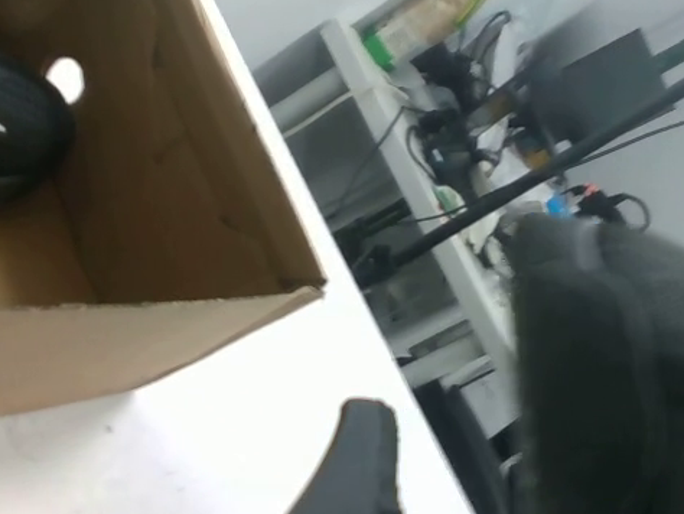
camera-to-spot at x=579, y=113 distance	2.35 m.
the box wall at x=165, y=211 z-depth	0.45 m.
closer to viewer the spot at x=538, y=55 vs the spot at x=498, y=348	The spot at x=498, y=348.
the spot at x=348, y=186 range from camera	1.90 m.
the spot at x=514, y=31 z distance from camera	2.01 m.
